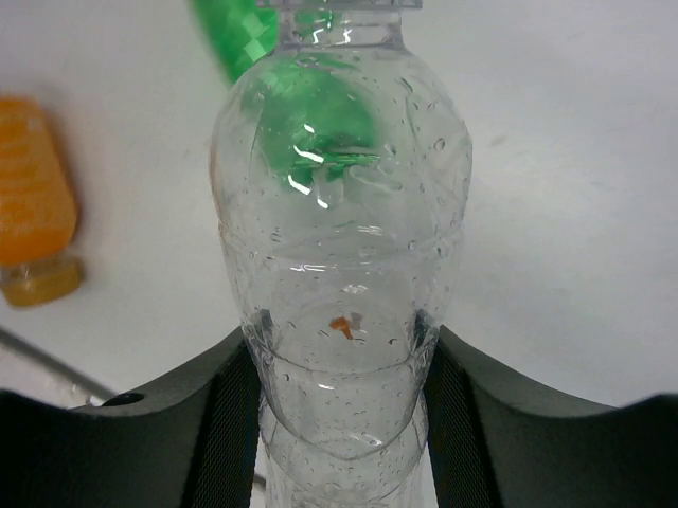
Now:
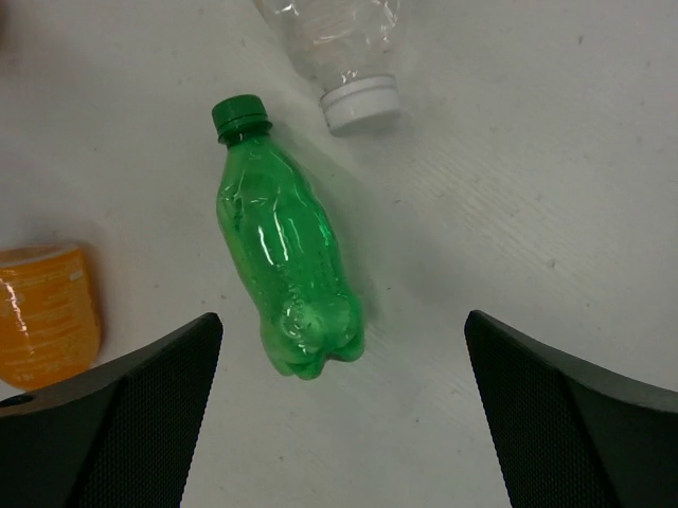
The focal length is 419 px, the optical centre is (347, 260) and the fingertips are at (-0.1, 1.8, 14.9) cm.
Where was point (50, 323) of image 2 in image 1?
[10, 173]
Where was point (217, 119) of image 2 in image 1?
out of view
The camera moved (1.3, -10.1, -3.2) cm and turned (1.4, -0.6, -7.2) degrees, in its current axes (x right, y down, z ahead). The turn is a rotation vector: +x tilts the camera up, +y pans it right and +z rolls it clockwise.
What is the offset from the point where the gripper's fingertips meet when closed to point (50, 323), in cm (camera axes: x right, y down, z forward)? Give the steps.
Match in image 1: (10, 173)
Lens distortion: small
Without the rotation = (10, 173) rotated by (-1.4, 0.6, 7.2) degrees = (32, 144)
Disparity in y = 144 - 323 = -179 px
Pixels from centre = 144 - 260 = -116 px
Depth = (focal length × move down - pixels from centre × move ahead) / disparity = (419 × (-10.1) - (-116) × (-3.2)) / (-179) = (-4231.9 - 371.2) / (-179) = -4603.1 / (-179) = 25.7 cm
Right of the camera ≈ -18.6 cm
Down from the camera ≈ 3.9 cm
Offset = (right, down, depth) - fingertips = (-18.6, 3.9, 25.7) - (-0.1, 1.8, 14.9) = (-18.5, 2.1, 10.8) cm
Would closing now pinch that exact spot? no
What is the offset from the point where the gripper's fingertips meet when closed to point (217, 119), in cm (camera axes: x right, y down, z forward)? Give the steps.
Match in image 1: out of view, so can't triangulate
Depth ≈ 23.1 cm
Right of the camera = (x - centre x) × depth / focal length = (217 - 347) × 23.1 / 419 = -7.2 cm
Down from the camera = (y - centre y) × depth / focal length = (119 - 260) × 23.1 / 419 = -7.8 cm
Offset = (right, down, depth) - fingertips = (-7.2, -7.8, 23.1) - (-0.1, 1.8, 14.9) = (-7.1, -9.6, 8.2) cm
Would closing now pinch that exact spot? no
